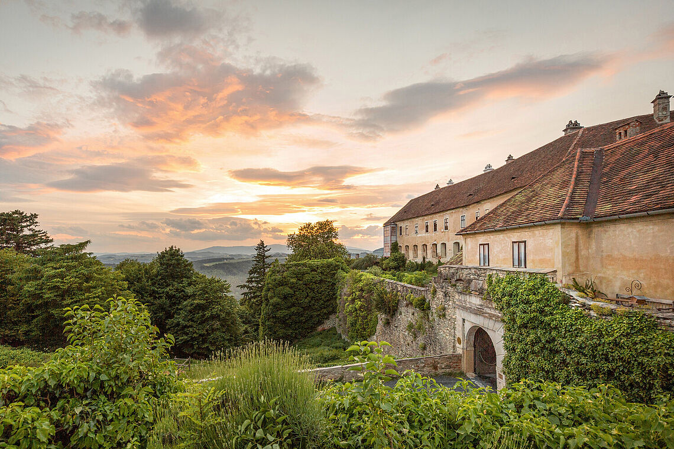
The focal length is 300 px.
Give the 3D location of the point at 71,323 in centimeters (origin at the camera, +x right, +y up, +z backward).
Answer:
(-456, -170, -513)

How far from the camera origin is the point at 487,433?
140 inches

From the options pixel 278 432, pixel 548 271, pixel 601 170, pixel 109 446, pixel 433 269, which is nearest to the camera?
pixel 278 432

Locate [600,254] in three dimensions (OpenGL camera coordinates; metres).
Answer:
(7.75, -0.88, -8.80)

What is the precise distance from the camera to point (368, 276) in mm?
22750

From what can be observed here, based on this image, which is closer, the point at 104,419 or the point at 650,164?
the point at 104,419

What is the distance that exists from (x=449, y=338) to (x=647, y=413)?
33.5 feet

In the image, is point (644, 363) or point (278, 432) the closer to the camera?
point (278, 432)

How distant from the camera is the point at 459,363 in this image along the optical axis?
473 inches

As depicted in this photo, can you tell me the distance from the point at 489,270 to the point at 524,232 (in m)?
1.94

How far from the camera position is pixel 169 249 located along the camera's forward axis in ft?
93.7

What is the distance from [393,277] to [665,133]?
18.1m

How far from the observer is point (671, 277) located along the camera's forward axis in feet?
23.7

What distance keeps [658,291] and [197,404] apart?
34.4 ft

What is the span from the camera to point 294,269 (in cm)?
3200

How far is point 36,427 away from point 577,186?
45.6 ft

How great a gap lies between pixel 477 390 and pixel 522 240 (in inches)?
311

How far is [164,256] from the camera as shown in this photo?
28266mm

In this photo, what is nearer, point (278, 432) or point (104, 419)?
point (278, 432)

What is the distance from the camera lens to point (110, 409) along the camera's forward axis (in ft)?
13.7

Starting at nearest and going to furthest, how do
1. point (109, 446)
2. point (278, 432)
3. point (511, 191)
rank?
point (278, 432) < point (109, 446) < point (511, 191)

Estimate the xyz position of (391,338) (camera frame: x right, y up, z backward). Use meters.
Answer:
(3.32, -6.94, -18.16)

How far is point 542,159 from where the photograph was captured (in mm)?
23422
